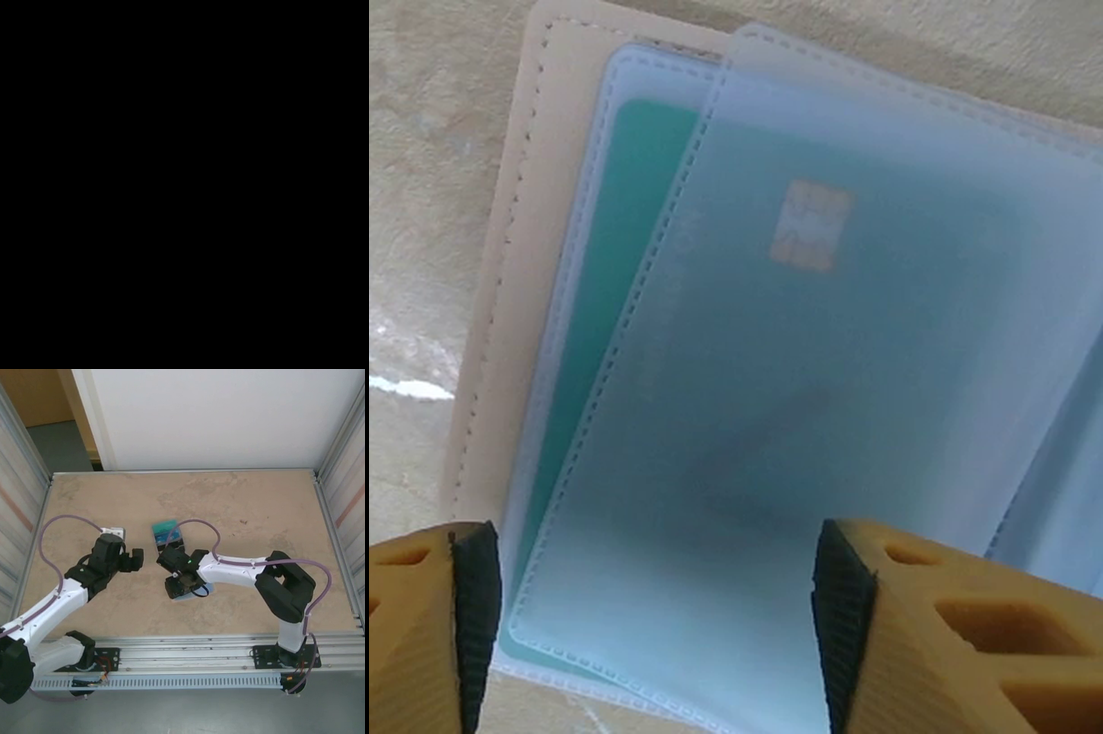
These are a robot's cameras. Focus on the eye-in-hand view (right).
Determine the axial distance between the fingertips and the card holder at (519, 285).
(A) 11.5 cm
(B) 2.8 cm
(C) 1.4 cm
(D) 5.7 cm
B
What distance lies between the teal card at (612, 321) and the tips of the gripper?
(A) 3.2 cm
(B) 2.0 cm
A
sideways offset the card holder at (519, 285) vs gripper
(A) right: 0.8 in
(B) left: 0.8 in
B
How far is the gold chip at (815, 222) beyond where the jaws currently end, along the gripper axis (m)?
0.018 m
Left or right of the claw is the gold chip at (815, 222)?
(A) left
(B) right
B
